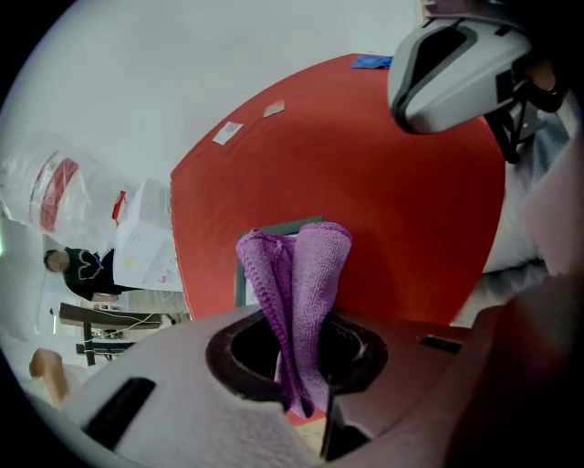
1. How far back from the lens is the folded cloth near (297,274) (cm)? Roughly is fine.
About 9 centimeters
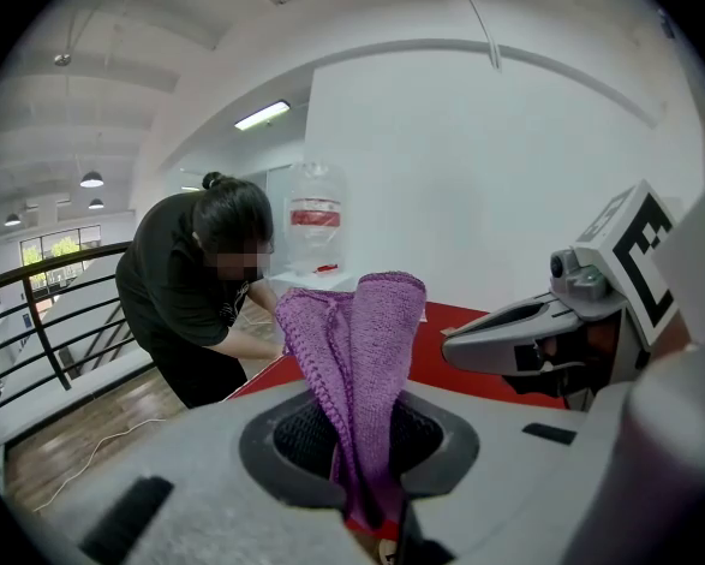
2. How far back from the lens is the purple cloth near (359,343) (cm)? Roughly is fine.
About 8 centimeters
